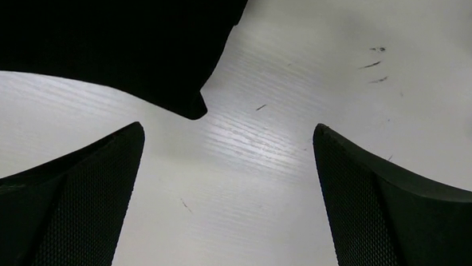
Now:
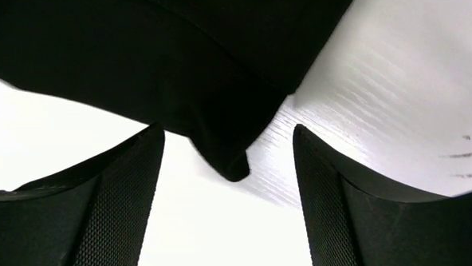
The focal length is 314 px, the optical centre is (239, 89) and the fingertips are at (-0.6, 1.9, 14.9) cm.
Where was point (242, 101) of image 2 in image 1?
[197, 46]
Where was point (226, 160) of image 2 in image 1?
[186, 105]
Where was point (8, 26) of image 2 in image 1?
out of view
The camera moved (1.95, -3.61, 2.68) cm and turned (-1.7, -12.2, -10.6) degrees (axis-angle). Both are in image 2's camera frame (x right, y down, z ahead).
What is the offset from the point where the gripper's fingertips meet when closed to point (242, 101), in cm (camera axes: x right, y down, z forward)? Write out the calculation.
Same point in image 1: (197, 46)
Lens distortion: small
Corrected for the turn = (197, 46) rotated by (1.7, 12.2, 10.6) degrees = (273, 36)
Shift in y = 36 − 101 = -65 px
Pixels from centre = 36 − 89 = -53 px
Depth = (focal length × move down − pixels from centre × move ahead) / shift = (314 × (-3.61) − (-53) × 2.68) / (-65) = (-1133.54 − (-142.04)) / (-65) = -991.5 / (-65) = 15.3 cm
Right of the camera = (x − centre x) × depth / focal length = (242 − 239) × 15.3 / 314 = 0.1 cm
Down from the camera = (y − centre y) × depth / focal length = (101 − 89) × 15.3 / 314 = 0.6 cm
From the fingertips = (right, down, depth) − fingertips = (0.1, 0.6, 15.3) − (-0.6, 1.9, 14.9) = (0.7, -1.3, 0.4) cm
Between the fingers? maybe
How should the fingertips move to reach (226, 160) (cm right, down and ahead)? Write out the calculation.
Same point in image 1: (186, 105)
Lens distortion: small
Corrected for the turn = (186, 105) rotated by (1.7, 12.2, 10.6) degrees = (252, 92)
Shift in y = 92 − 160 = -68 px
Pixels from centre = 92 − 89 = 3 px
Depth = (focal length × move down − pixels from centre × move ahead) / shift = (314 × (-3.61) − 3 × 2.68) / (-68) = (-1133.54 − 8.04) / (-68) = -1141.58 / (-68) = 16.8 cm
Right of the camera = (x − centre x) × depth / focal length = (226 − 239) × 16.8 / 314 = -0.7 cm
Down from the camera = (y − centre y) × depth / focal length = (160 − 89) × 16.8 / 314 = 3.8 cm
From the fingertips = (right, down, depth) − fingertips = (-0.7, 3.8, 16.8) − (-0.6, 1.9, 14.9) = (-0.1, 1.9, 1.9) cm
Between the fingers? no
